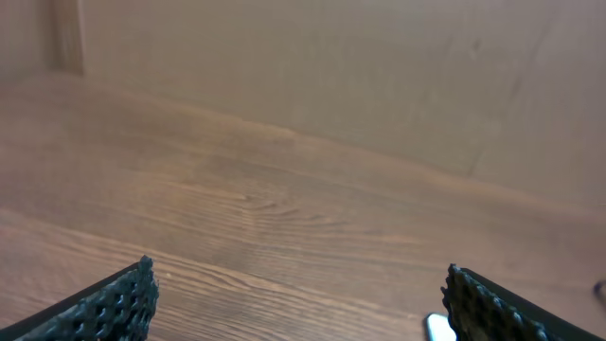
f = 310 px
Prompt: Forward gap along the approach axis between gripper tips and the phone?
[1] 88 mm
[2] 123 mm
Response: 2

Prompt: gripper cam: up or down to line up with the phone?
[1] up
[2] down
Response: 2

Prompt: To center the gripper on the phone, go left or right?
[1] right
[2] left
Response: 1

